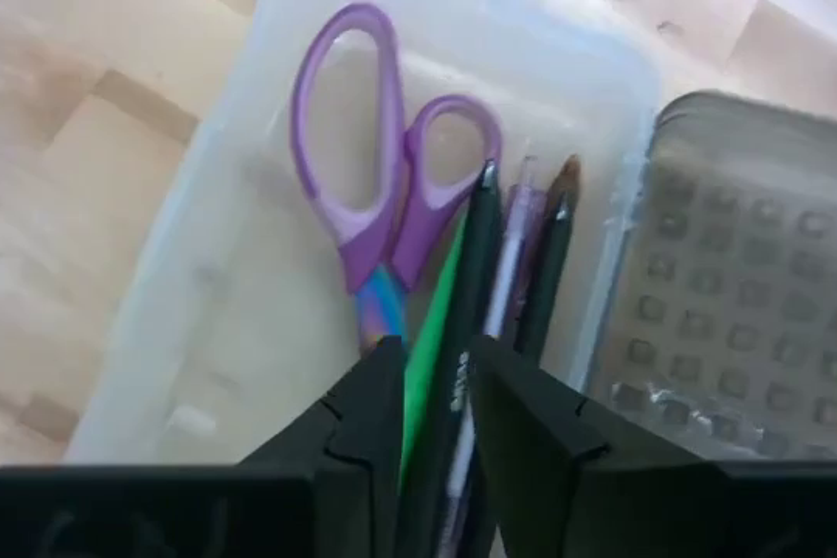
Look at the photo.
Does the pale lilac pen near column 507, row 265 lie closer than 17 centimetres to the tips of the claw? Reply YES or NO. YES
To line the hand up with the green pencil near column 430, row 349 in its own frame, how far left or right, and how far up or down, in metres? 0.001 metres to the left, 0.023 metres down
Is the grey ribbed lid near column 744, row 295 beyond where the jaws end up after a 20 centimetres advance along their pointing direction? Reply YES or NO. NO
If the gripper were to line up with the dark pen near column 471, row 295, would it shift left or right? right
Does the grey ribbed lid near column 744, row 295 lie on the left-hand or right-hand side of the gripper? right
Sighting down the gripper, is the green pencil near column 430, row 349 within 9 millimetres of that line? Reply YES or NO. NO
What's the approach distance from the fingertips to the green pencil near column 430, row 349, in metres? 0.047 metres
